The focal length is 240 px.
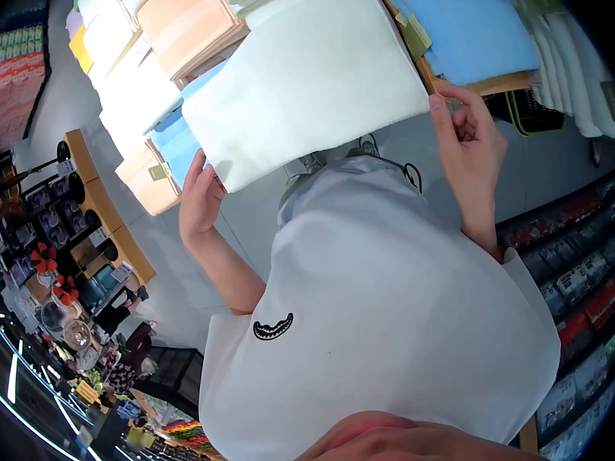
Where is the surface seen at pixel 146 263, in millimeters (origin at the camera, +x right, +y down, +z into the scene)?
(-1740, 352, 2116)

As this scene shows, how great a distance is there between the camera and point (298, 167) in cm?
141.8

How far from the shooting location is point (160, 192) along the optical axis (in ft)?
1.73

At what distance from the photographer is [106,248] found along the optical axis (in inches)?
77.57

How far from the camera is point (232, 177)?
335 millimetres

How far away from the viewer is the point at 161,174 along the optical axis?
49.6 centimetres

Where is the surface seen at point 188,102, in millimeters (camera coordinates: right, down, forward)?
(-181, -205, 296)

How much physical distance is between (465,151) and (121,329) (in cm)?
369.0

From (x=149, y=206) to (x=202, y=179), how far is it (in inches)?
15.23

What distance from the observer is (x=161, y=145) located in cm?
45.3

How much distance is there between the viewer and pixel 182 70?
276 millimetres

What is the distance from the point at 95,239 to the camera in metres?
1.58

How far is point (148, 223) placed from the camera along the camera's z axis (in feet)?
6.19

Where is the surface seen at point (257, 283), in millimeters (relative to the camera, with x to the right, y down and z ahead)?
(-101, 107, 464)

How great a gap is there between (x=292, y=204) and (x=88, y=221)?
93.03 inches
